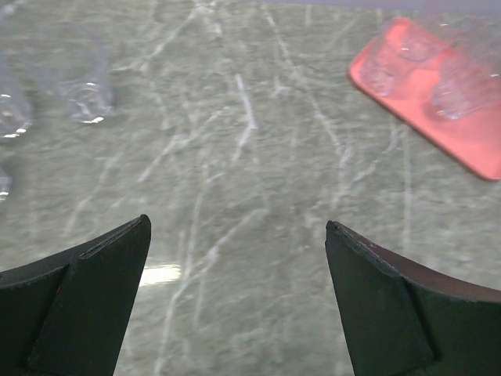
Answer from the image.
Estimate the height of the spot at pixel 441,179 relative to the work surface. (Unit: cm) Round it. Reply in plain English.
Its height is 0 cm.
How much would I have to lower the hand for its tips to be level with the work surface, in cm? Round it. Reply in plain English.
I'd estimate 23 cm.
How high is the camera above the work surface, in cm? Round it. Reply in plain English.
The camera is at 38 cm.
